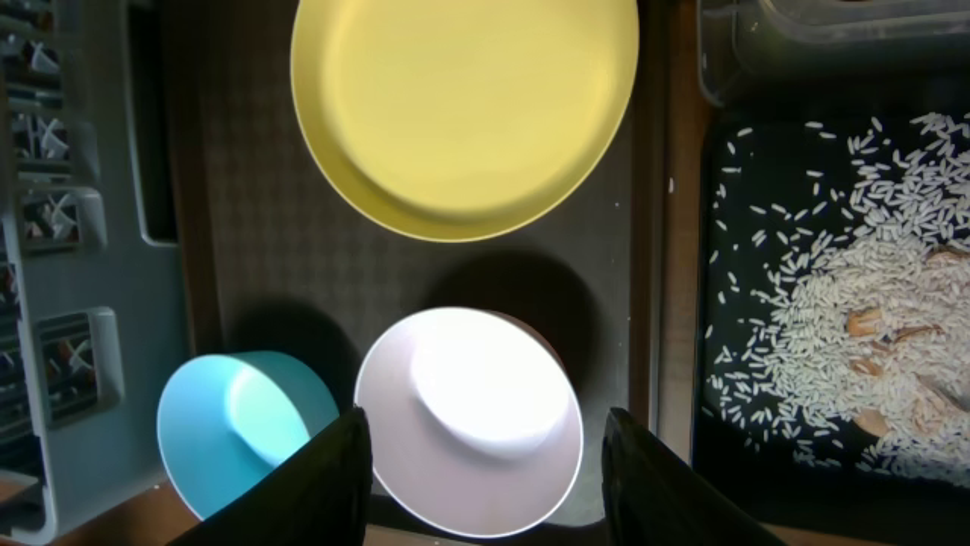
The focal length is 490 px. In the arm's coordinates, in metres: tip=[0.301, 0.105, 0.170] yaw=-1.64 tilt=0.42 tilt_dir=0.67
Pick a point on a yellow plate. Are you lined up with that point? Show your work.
Yellow plate: at (463, 93)
Spot straight below the gripper: (578, 299)
Error right in the picture ≈ -0.064 m
Error up in the picture ≈ 0.109 m
Picture right, in the arm's axes = (cos(yaw), sin(yaw)) = (cos(-1.64), sin(-1.64)) = (-0.069, -0.998)
Picture up, in the arm's axes = (-sin(yaw), cos(yaw)) = (0.998, -0.069)
Move = error right × picture right + error up × picture up = -0.064 × (-0.069, -0.998) + 0.109 × (0.998, -0.069) = (0.113, 0.056) m
Target = tip + move = (0.301, 0.105) + (0.113, 0.056) = (0.414, 0.161) m
Length of the move = √(0.113² + 0.056²) = 0.126 m
Lined up (within 0.02 m)? 0.126 ≥ 0.02, so no
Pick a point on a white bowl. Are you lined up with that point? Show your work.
White bowl: at (466, 396)
Spot straight below the gripper: (578, 299)
Error right in the picture ≈ -0.063 m
Error up in the picture ≈ -0.062 m
Picture right, in the arm's axes = (cos(yaw), sin(yaw)) = (cos(-1.64), sin(-1.64)) = (-0.069, -0.998)
Picture up, in the arm's axes = (-sin(yaw), cos(yaw)) = (0.998, -0.069)
Move = error right × picture right + error up × picture up = -0.063 × (-0.069, -0.998) + (-0.062) × (0.998, -0.069) = (-0.058, 0.067) m
Target = tip + move = (0.301, 0.105) + (-0.058, 0.067) = (0.243, 0.172) m
Length of the move = √((-0.058)² + 0.067²) = 0.089 m
Lined up (within 0.02 m)? 0.089 ≥ 0.02, so no
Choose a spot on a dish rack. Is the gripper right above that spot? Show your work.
Dish rack: at (93, 313)
Spot straight below the gripper: (578, 299)
Error right in the picture ≈ -0.271 m
Error up in the picture ≈ -0.015 m
Picture right, in the arm's axes = (cos(yaw), sin(yaw)) = (cos(-1.64), sin(-1.64)) = (-0.069, -0.998)
Picture up, in the arm's axes = (-sin(yaw), cos(yaw)) = (0.998, -0.069)
Move = error right × picture right + error up × picture up = -0.271 × (-0.069, -0.998) + (-0.015) × (0.998, -0.069) = (0.004, 0.271) m
Target = tip + move = (0.301, 0.105) + (0.004, 0.271) = (0.305, 0.376) m
Length of the move = √(0.004² + 0.271²) = 0.271 m
Lined up (within 0.02 m)? 0.271 ≥ 0.02, so no
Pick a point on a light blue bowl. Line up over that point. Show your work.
Light blue bowl: at (247, 404)
Spot straight below the gripper: (578, 299)
Error right in the picture ≈ -0.222 m
Error up in the picture ≈ -0.088 m
Picture right, in the arm's axes = (cos(yaw), sin(yaw)) = (cos(-1.64), sin(-1.64)) = (-0.069, -0.998)
Picture up, in the arm's axes = (-sin(yaw), cos(yaw)) = (0.998, -0.069)
Move = error right × picture right + error up × picture up = -0.222 × (-0.069, -0.998) + (-0.088) × (0.998, -0.069) = (-0.073, 0.228) m
Target = tip + move = (0.301, 0.105) + (-0.073, 0.228) = (0.228, 0.333) m
Length of the move = √((-0.073)² + 0.228²) = 0.239 m
Lined up before the move (within 0.02 m)? 0.239 ≥ 0.02, so no
